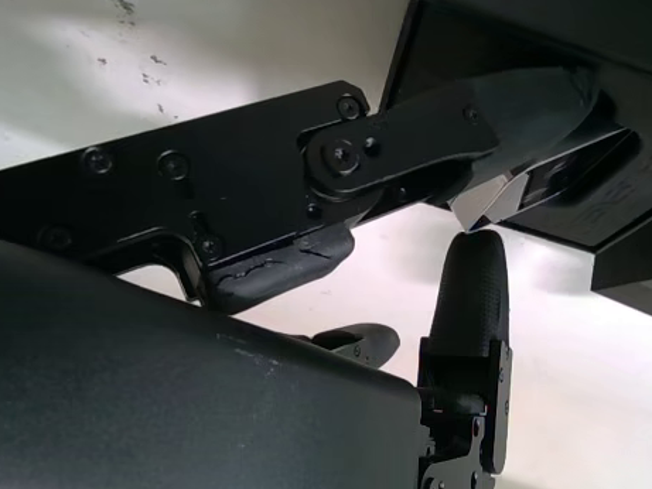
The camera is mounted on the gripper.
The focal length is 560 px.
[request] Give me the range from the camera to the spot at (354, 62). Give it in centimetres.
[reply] 20.0 centimetres
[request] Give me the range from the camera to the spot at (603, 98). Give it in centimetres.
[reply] 12.2 centimetres
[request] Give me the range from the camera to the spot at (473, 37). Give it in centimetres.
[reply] 11.7 centimetres
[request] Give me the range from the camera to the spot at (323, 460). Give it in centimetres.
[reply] 7.8 centimetres
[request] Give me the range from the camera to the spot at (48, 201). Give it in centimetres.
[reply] 7.7 centimetres
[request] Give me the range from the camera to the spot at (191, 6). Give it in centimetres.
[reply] 19.7 centimetres
